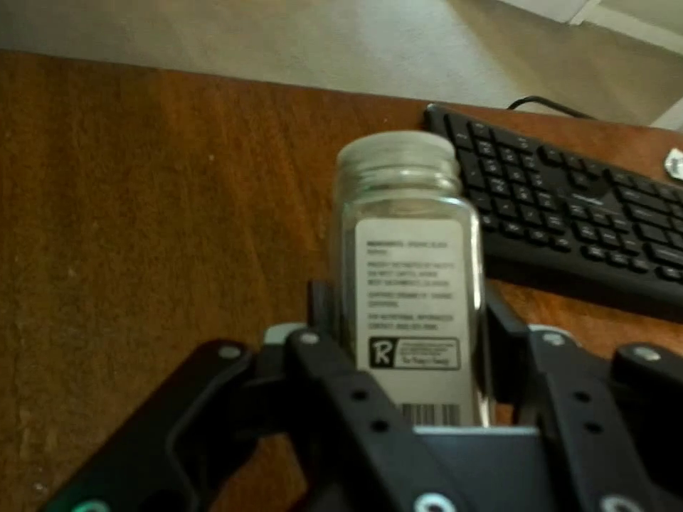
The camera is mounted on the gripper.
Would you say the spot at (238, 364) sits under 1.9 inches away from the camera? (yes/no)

no

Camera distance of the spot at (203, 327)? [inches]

9.2

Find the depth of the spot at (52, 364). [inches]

7.8

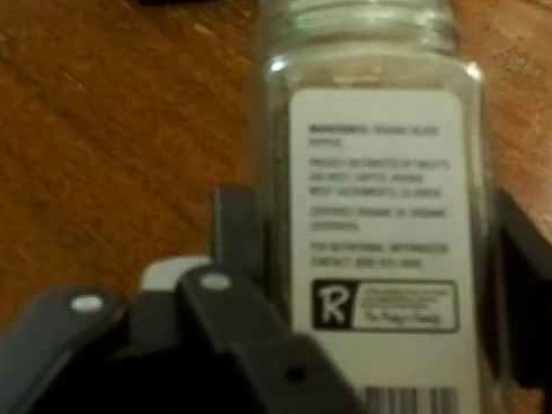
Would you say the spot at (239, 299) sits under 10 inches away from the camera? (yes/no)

yes

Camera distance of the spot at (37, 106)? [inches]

11.1

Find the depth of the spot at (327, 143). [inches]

5.8

